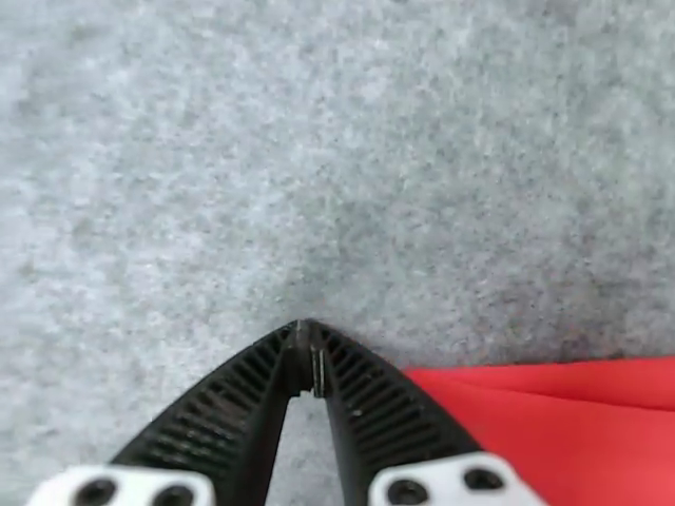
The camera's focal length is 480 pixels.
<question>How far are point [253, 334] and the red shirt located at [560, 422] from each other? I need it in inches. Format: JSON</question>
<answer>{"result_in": 3}</answer>
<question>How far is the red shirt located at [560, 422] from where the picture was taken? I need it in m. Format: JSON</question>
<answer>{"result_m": 0.12}</answer>
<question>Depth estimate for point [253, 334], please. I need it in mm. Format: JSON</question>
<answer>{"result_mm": 120}</answer>
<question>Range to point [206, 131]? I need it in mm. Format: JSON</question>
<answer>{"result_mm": 110}</answer>
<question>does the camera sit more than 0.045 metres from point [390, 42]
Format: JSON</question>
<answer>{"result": true}</answer>
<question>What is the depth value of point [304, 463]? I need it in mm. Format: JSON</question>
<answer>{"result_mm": 129}</answer>
